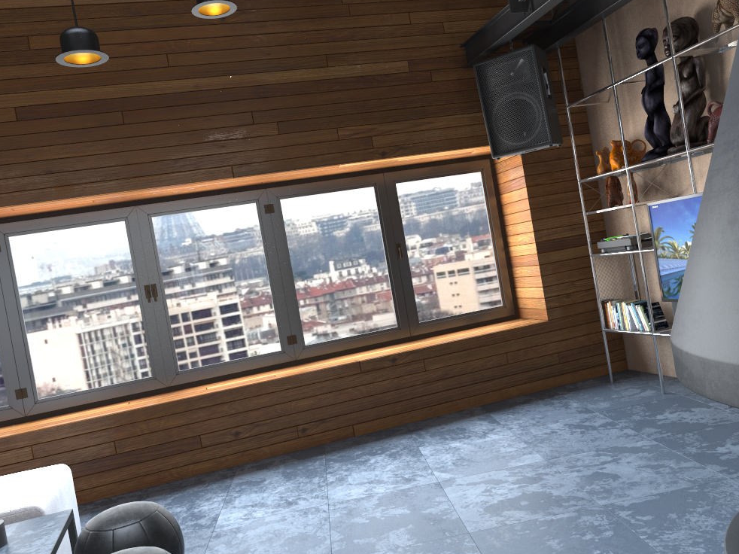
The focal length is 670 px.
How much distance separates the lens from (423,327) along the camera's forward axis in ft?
17.9

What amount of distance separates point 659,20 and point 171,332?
13.3ft

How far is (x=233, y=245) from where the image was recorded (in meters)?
5.07

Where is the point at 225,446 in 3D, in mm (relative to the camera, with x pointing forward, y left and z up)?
(4562, 985, -1160)

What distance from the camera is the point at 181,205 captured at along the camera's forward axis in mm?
4956

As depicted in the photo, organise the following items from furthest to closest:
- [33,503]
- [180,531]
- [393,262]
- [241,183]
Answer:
[393,262]
[241,183]
[33,503]
[180,531]

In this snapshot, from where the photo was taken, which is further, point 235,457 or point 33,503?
point 235,457

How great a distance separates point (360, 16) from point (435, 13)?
60 centimetres

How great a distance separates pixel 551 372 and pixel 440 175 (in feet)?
6.02

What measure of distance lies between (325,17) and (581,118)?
219 cm

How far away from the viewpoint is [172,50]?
14.9 feet

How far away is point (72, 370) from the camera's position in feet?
15.6

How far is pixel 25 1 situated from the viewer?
4.28m

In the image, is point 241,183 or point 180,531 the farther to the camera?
point 241,183

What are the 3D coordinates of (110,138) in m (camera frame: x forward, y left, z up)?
(4.40, 1.71, 0.92)

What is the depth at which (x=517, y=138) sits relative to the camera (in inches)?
186

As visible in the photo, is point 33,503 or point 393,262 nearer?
point 33,503

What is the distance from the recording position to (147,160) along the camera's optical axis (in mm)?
4465

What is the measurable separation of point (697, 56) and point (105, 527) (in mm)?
4093

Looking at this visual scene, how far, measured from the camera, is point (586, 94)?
5382 mm

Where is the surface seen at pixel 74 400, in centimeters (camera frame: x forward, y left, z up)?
(472, 208, -87)

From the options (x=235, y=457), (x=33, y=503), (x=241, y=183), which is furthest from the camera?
(x=241, y=183)

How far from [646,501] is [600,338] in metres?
2.64
